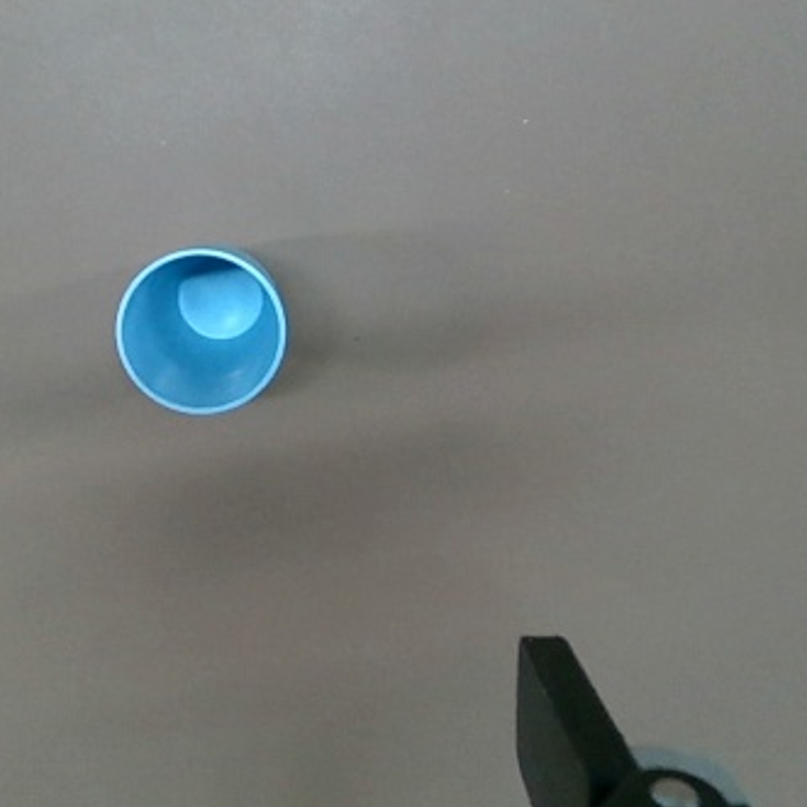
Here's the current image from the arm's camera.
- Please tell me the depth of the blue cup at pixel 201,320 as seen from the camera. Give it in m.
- Approximately 0.542 m.
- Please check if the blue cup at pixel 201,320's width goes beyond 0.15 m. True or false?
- False.
